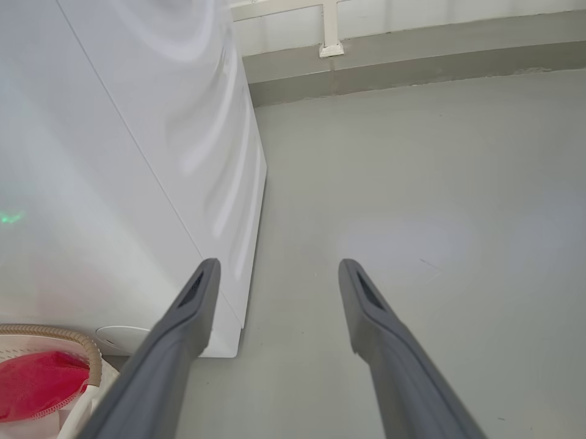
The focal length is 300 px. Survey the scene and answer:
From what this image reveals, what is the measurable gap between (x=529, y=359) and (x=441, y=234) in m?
0.23

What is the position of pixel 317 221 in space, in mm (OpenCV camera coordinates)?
(47, 5, 618)

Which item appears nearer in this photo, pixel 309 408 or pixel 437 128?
pixel 309 408

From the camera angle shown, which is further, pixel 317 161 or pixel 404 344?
pixel 317 161

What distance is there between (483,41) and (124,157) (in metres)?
1.11

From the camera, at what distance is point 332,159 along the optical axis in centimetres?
76.0

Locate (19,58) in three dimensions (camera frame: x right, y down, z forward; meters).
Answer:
(-0.126, -0.075, 0.129)

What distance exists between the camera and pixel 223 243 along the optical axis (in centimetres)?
37.7

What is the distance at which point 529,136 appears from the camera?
718 millimetres

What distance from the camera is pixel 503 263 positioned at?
49.9 cm

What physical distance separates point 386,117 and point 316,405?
744 millimetres

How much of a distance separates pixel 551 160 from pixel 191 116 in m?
0.73

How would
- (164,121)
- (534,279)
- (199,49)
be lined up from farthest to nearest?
(534,279) > (199,49) > (164,121)

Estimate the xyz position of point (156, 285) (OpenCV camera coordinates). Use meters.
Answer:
(-0.125, 0.060, 0.261)

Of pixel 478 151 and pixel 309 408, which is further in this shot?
pixel 478 151

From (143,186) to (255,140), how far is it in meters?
0.44

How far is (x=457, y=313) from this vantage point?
1.471ft

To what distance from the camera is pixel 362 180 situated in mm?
689

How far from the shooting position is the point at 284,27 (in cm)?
107.4

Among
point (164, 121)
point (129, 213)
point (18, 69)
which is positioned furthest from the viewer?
point (164, 121)

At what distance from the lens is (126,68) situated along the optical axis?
0.680ft

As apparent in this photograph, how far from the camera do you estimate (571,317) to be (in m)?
0.42

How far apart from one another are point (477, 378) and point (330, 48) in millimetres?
990
